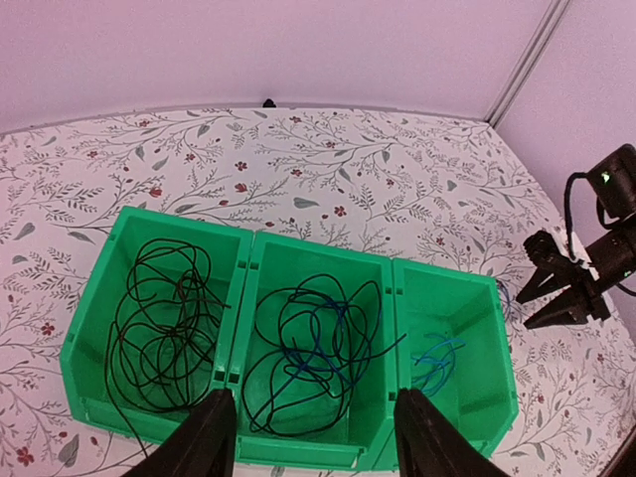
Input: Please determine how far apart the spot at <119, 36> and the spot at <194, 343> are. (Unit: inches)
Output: about 16.7 inches
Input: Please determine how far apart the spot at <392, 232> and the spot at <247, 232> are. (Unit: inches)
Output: about 8.4 inches
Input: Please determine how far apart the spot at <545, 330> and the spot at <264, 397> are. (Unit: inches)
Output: about 15.1 inches
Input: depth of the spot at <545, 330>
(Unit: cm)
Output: about 38.6 centimeters
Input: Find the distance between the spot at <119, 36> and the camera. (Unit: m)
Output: about 0.371 meters
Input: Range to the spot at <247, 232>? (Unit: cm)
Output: about 27.5 centimeters
